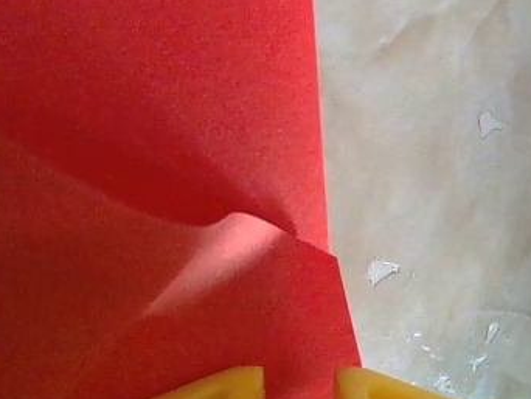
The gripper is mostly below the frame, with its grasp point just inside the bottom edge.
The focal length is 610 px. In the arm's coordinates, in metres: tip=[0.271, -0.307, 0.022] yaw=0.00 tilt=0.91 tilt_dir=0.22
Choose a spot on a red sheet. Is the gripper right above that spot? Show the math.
Red sheet: at (65, 215)
Spot straight below the gripper: (274, 385)
Offset right in the image ≈ -0.030 m
Offset up in the image ≈ 0.036 m
Image right, in the arm's axes = (cos(yaw), sin(yaw)) = (cos(0.00), sin(0.00)) = (1.000, 0.000)
Image up, in the arm's axes = (-sin(yaw), cos(yaw)) = (0.000, 1.000)
Move = offset right × image right + offset up × image up = -0.030 × (1.000, 0.000) + 0.036 × (0.000, 1.000) = (-0.030, 0.036) m
New position = tip + move = (0.271, -0.307) + (-0.030, 0.036) = (0.241, -0.271) m
Distance to move = √((-0.030)² + 0.036²) = 0.047 m
Lined up (within 0.02 m)? 0.047 ≥ 0.02, so no
